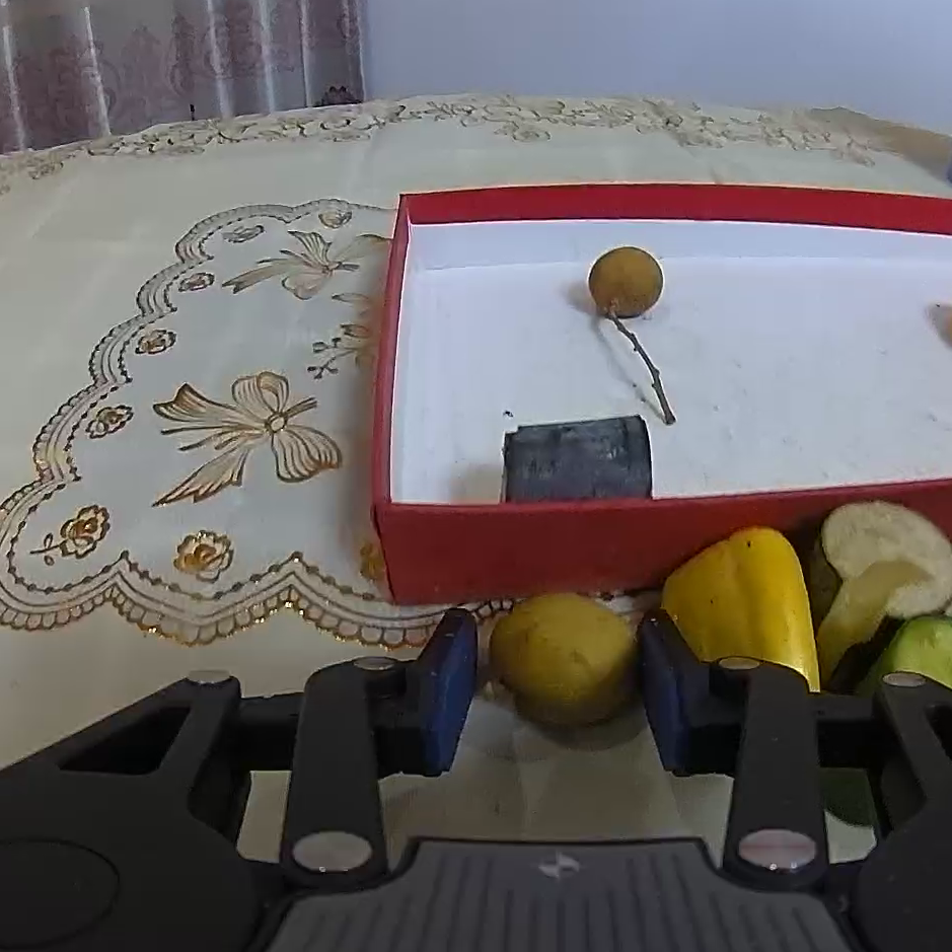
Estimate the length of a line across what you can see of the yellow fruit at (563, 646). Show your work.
Actual size ≈ 2.8 cm
Edge pixels: (563, 593), (563, 730)
Size in pixels = 730 - 593 = 137 px
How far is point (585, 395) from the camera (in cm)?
24.5
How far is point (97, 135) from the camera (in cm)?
75.9
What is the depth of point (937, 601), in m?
0.144
